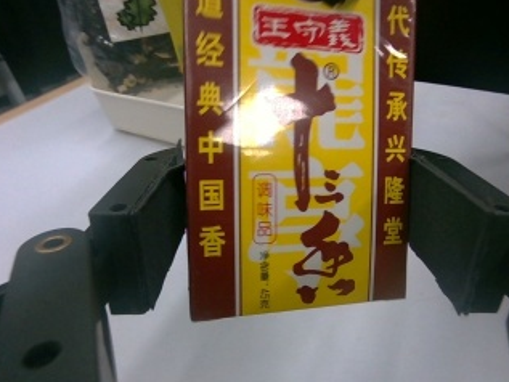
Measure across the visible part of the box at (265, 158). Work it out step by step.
Actual size ≈ 5.2 cm
Edges: (187, 158), (408, 158)
Size in the image = 408 - 187 = 221 px
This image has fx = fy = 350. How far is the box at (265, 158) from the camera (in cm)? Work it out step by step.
Distance from the camera = focal length * actual size / size in the image = 350 * 5.2 / 221 = 8.2 cm
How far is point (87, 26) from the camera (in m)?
0.307
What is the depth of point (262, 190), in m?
0.078
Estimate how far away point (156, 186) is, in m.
0.069
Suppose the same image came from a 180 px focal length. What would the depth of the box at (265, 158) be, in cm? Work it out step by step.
Distance from the camera = focal length * actual size / size in the image = 180 * 5.2 / 221 = 4.2 cm
